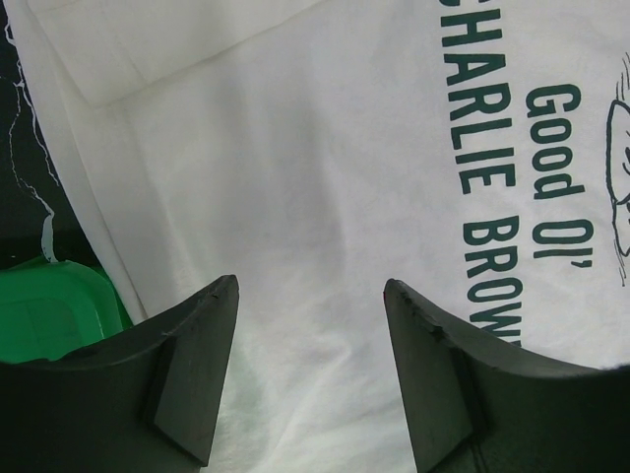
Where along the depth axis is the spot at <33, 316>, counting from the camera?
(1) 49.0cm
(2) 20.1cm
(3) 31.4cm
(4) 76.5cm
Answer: 2
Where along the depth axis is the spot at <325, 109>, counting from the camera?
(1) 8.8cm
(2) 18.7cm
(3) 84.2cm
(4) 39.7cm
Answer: 2
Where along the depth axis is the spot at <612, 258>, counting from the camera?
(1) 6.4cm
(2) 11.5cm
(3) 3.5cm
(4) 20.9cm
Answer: 4
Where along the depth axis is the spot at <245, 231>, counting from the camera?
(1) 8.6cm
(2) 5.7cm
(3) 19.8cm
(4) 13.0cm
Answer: 3
